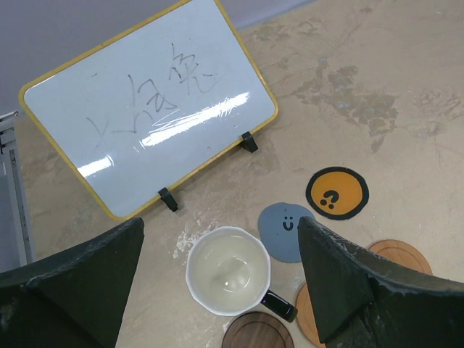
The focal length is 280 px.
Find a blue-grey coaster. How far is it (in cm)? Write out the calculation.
Location: (278, 221)
Opposite edges: (273, 256), (291, 204)
Apparent size = √((291 − 273)² + (256 − 204)²) = 55 px
Actual size ≈ 8.0 cm
Depth = focal length × actual size ÷ apparent size = 280 × 8.0 ÷ 55 = 40.7 cm
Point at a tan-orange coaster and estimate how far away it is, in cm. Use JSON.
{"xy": [399, 251], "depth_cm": 37.6}
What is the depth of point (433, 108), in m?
0.462
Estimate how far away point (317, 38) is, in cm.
53.5
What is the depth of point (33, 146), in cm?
48.4
